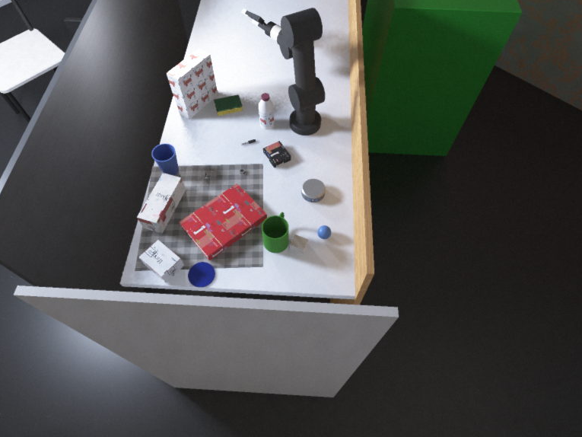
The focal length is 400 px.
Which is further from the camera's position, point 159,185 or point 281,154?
point 281,154

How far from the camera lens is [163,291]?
7.208 ft

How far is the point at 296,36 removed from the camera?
4.145ft

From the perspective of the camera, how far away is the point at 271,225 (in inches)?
52.19

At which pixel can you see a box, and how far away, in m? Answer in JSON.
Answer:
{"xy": [161, 261], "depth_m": 1.247}

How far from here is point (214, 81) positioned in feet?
5.339

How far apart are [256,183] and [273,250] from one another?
0.289m

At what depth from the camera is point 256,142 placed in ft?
5.123

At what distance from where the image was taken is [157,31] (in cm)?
221.6

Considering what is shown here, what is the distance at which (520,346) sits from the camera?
2060 millimetres

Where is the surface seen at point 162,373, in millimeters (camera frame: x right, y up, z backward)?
(-510, -614, -1587)

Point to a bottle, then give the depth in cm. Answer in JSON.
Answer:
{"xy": [266, 112], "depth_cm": 151.3}

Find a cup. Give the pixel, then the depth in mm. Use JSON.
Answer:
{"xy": [165, 154], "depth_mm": 1461}

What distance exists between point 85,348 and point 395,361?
157.8 centimetres

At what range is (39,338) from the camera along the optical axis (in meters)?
2.067

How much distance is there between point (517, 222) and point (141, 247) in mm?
2168

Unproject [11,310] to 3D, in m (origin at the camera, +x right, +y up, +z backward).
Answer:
(-1.492, -0.490, -2.140)

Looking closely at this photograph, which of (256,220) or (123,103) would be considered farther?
(123,103)

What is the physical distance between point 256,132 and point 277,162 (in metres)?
0.194

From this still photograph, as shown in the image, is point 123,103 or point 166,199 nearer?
point 166,199
